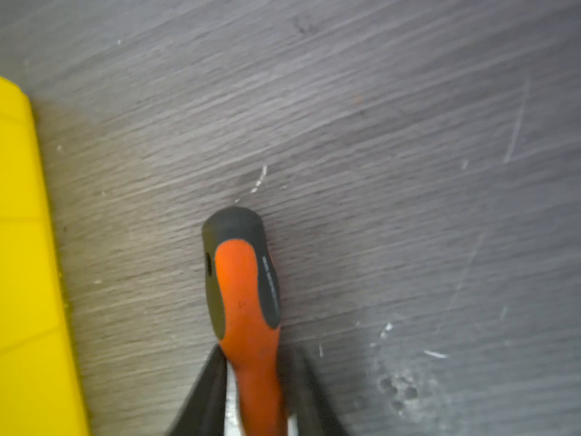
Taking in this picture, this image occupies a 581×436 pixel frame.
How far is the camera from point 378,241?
0.094 meters

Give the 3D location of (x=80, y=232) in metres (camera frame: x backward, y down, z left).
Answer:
(-0.106, 0.006, 0.098)

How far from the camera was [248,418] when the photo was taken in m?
0.077

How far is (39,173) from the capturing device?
0.344 feet

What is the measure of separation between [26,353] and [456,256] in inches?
6.51

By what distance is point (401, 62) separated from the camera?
94mm

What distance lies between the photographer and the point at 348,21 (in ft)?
0.314

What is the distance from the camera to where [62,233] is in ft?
0.349

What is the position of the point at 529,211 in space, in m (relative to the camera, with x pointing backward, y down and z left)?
(-0.090, -0.002, -0.080)

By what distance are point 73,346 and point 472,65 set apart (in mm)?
198

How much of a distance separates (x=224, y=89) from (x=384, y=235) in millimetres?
84

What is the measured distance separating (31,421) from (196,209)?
0.097 m

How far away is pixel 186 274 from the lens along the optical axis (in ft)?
0.330

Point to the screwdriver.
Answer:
(245, 286)

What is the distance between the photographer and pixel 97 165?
0.344 feet
